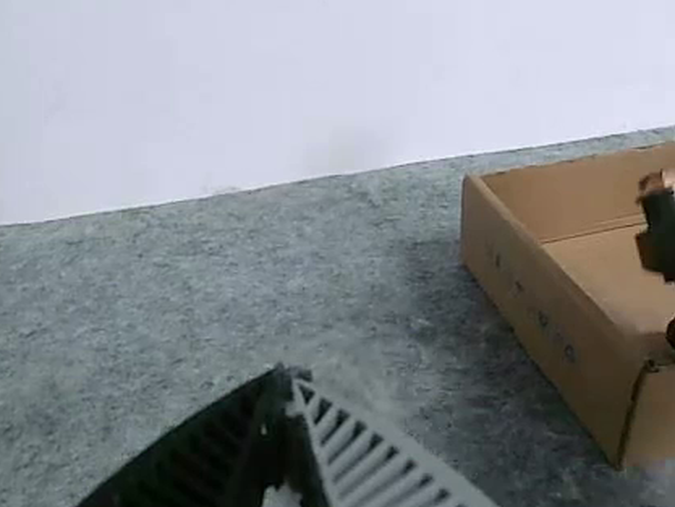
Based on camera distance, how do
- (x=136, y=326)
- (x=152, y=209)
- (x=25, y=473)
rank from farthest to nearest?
1. (x=152, y=209)
2. (x=136, y=326)
3. (x=25, y=473)

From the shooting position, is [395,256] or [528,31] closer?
[395,256]

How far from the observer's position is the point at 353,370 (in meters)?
0.31

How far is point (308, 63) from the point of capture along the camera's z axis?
486mm

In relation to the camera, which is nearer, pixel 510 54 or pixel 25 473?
pixel 25 473

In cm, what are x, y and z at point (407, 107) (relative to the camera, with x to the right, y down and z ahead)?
(4.9, -10.2, 51.5)

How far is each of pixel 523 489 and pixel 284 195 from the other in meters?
0.25

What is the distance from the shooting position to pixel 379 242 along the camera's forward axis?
401 mm

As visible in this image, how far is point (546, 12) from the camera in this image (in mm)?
504

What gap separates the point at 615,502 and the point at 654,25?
38.9 cm

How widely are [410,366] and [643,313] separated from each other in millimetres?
121

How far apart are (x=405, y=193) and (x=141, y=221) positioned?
6.31 inches

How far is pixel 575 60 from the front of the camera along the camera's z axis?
52.6 cm

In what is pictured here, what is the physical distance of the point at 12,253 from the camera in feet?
1.35

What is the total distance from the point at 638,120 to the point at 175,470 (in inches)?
21.10

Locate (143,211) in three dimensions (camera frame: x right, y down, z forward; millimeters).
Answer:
(-120, -26, 450)

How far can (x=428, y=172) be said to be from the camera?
476 mm

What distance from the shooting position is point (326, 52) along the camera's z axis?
19.07 inches

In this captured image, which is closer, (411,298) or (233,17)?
(411,298)

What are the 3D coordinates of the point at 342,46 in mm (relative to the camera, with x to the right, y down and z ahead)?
(3, -136, 485)

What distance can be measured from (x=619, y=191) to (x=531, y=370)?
150 mm

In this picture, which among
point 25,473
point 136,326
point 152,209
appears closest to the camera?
point 25,473

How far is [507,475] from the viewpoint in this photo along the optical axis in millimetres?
260
